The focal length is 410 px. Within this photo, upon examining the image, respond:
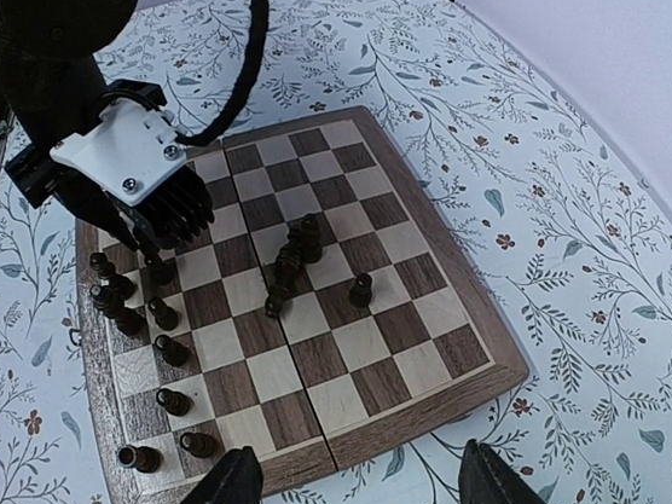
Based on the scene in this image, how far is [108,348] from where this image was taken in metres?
0.249

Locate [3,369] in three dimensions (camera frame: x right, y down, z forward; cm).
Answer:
(-27.6, 9.5, 25.5)

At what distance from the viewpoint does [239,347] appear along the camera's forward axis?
254mm

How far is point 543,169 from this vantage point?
0.386 meters

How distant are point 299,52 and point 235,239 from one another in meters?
0.305

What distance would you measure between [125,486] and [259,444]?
0.301 ft

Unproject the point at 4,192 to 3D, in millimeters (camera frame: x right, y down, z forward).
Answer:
(-368, -66, 352)

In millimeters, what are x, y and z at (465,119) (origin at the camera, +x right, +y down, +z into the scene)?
(141, -146, 420)

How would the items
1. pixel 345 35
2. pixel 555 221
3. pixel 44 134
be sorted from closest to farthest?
pixel 44 134 → pixel 555 221 → pixel 345 35

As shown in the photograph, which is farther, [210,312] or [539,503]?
[210,312]

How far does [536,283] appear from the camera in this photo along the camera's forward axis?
31.5 cm

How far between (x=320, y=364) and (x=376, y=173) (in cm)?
16.6

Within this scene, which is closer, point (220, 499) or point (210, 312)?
point (220, 499)

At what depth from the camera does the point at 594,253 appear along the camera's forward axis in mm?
333

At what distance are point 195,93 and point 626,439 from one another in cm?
54.1

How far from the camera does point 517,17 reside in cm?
52.3

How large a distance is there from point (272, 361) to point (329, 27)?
0.471m

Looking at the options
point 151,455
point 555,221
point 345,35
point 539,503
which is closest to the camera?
point 539,503

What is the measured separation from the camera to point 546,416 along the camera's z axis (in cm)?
25.6

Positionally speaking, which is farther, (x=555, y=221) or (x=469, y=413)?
(x=555, y=221)

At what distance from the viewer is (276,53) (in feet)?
1.567

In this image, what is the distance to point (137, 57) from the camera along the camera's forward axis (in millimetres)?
481

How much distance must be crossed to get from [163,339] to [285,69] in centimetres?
35.5
